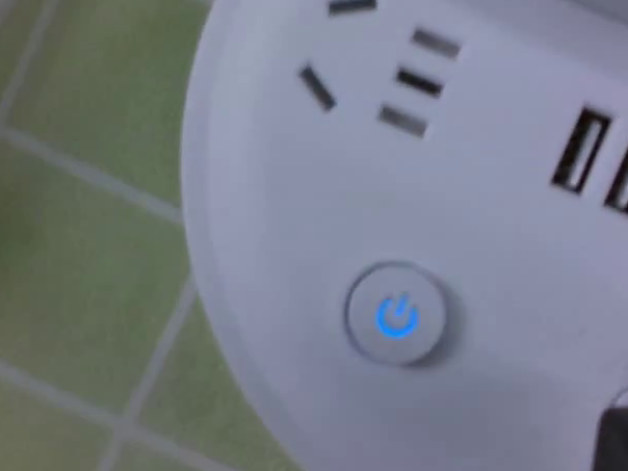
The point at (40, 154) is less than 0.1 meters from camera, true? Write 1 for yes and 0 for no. 0
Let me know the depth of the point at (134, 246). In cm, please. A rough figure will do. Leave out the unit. 18
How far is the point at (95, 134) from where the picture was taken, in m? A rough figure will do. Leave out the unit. 0.18
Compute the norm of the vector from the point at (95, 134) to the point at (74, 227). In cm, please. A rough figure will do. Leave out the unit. 2
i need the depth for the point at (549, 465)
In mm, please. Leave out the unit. 147
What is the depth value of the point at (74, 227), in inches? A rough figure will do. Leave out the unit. 7
